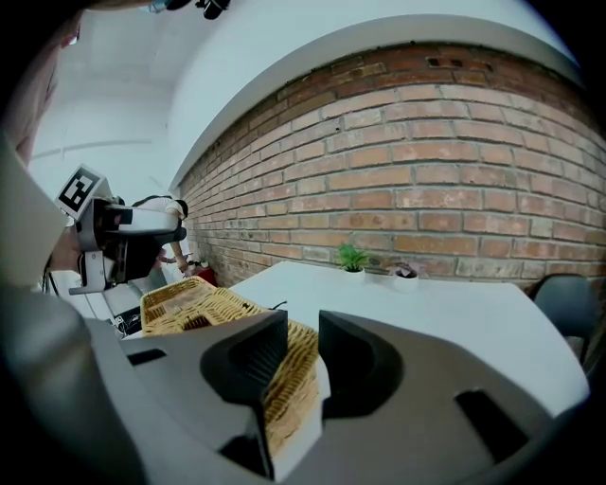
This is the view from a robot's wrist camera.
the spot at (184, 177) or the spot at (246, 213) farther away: The spot at (184, 177)
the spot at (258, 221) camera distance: 62.5 cm
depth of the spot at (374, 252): 38.1 cm
